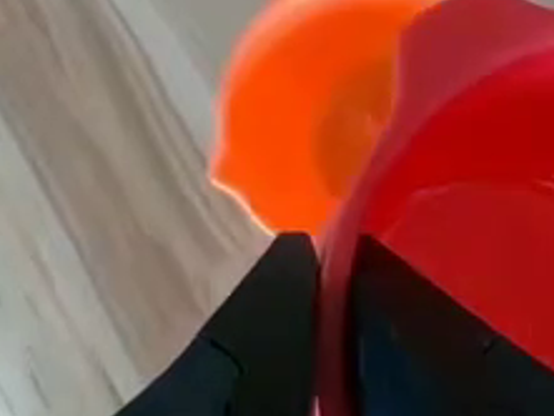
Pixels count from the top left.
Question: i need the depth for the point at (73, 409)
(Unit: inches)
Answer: I'd estimate 11.4 in.

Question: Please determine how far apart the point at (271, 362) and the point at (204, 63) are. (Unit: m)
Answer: Best guess: 0.237 m.

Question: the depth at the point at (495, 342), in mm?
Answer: It's 76 mm away.

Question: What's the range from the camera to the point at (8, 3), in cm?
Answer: Depth: 33.4 cm.

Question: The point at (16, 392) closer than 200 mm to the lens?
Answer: no

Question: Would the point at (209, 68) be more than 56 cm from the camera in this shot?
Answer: no

